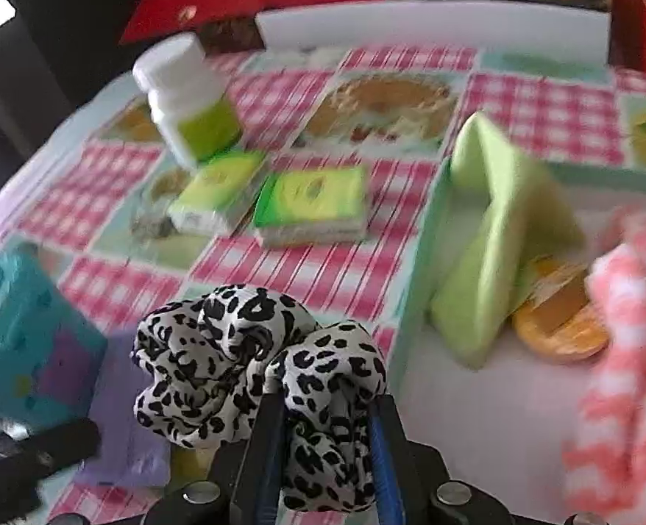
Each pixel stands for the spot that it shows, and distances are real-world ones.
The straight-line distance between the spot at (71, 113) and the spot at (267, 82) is 0.508 metres.
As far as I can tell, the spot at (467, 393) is 0.177 metres from the camera.
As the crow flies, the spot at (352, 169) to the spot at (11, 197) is 0.407 metres.
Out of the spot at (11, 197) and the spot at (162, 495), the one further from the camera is the spot at (11, 197).
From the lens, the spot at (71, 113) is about 0.704 metres away.
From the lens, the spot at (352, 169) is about 0.263 metres away.
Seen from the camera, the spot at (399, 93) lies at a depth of 0.347 metres.
